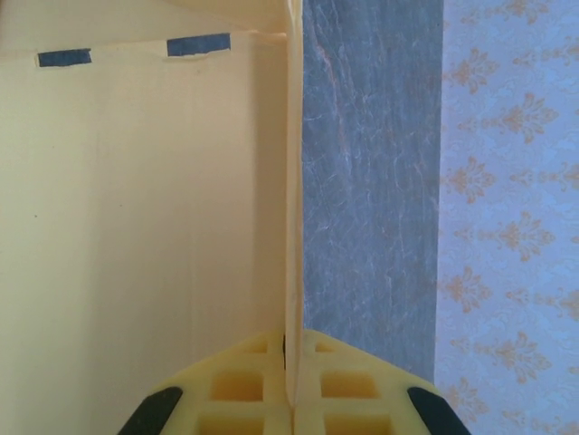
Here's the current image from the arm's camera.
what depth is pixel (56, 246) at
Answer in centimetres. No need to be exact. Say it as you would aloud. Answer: thirteen centimetres
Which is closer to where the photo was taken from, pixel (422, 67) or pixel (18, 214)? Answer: pixel (18, 214)
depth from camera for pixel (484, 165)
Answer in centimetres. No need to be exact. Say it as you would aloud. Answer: forty-five centimetres
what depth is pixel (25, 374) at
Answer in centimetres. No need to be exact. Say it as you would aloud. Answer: twelve centimetres
